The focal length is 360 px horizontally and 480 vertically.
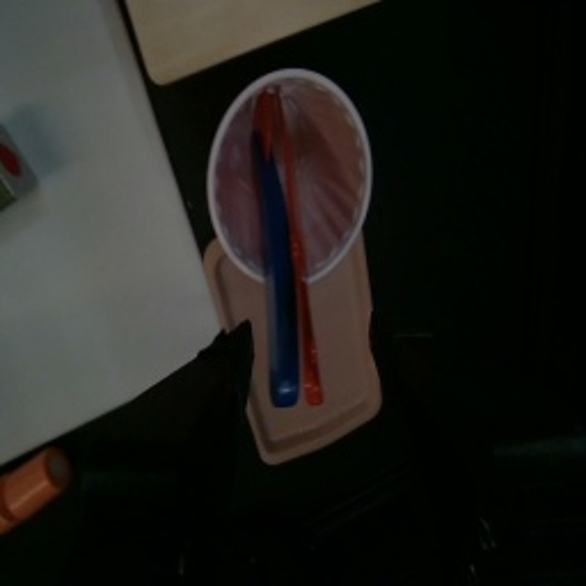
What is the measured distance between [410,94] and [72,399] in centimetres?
39.2

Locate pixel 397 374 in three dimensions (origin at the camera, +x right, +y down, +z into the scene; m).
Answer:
(0.034, 0.020, 0.120)

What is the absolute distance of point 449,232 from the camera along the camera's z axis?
394 millimetres

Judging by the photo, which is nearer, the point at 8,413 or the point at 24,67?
the point at 24,67

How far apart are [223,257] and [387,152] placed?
17.5cm

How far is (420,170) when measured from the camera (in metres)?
0.359

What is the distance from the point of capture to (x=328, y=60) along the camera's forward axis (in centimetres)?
30.1

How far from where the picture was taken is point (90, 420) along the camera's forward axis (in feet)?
1.186

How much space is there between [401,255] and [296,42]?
19.4 cm

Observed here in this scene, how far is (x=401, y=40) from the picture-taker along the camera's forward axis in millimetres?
310

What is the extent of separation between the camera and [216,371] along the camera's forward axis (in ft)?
0.333

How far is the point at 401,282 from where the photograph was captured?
0.402m

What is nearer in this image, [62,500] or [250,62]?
[250,62]

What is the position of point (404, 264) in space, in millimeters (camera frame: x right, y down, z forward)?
(120, -24, 394)

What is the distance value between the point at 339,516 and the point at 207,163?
420 millimetres

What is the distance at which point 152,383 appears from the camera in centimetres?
36.5

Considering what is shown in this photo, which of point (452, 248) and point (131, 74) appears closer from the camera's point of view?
point (131, 74)

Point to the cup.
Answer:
[298, 175]
